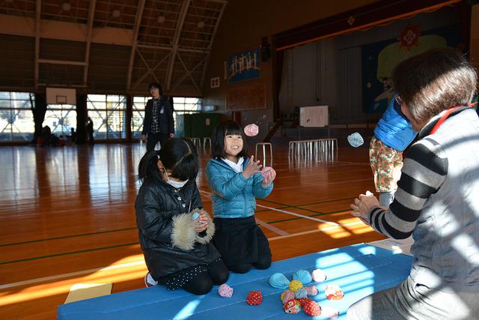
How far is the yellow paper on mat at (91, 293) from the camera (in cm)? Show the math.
Edges: (67, 295), (112, 285)
Actual size ≈ 25.6 cm
Size in pixels = √((112 − 67)² + (295 − 285)²) = 46 px
Focal length ≈ 420 px
Depth = focal length × actual size ÷ size in pixels = 420 × 25.6 ÷ 46 = 233.7 cm
